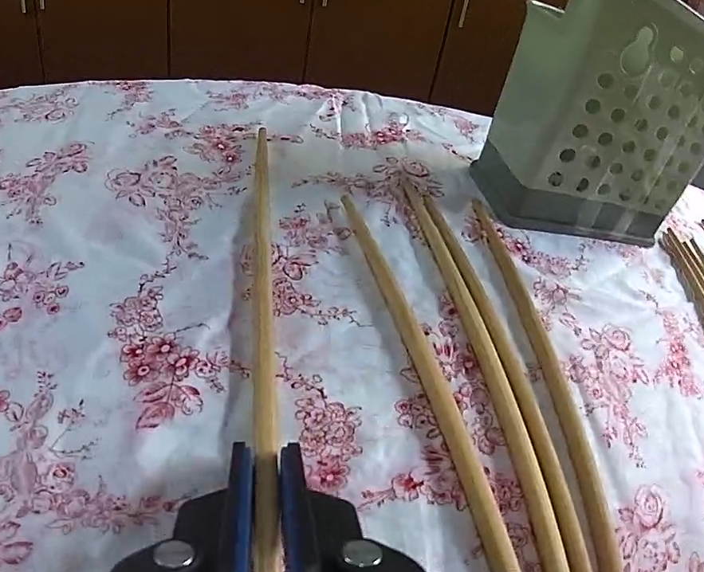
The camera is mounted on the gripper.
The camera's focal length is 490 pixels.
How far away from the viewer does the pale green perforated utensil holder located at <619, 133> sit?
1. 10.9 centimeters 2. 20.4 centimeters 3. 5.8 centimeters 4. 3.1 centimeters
2. 20.4 centimeters
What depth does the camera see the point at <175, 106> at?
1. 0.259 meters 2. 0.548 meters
1. 0.259 meters
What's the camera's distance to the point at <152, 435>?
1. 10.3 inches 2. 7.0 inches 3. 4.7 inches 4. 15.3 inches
3. 4.7 inches
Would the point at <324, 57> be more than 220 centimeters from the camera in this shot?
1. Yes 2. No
2. No
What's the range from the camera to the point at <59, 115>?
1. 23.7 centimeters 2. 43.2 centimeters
1. 23.7 centimeters
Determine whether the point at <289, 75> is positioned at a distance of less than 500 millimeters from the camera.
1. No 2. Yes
1. No
